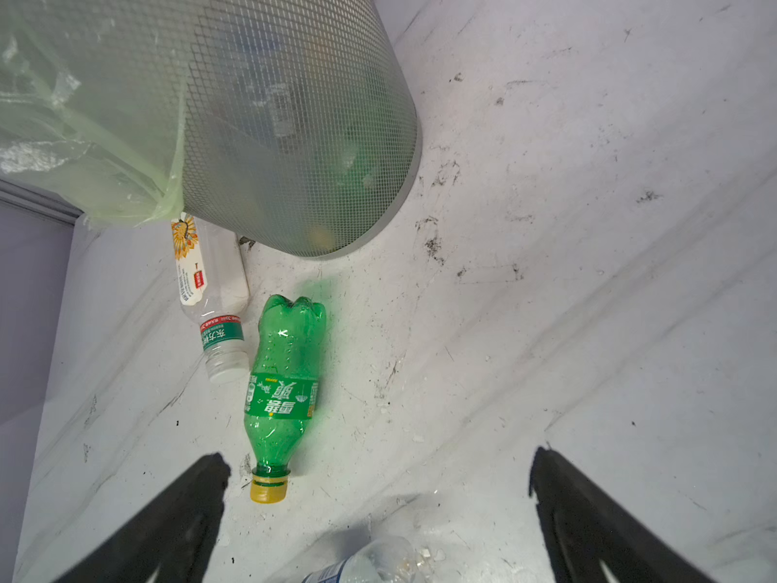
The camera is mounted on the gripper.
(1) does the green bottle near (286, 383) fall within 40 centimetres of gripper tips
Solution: yep
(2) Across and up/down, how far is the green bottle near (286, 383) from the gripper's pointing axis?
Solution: 7.7 centimetres left, 10.4 centimetres down
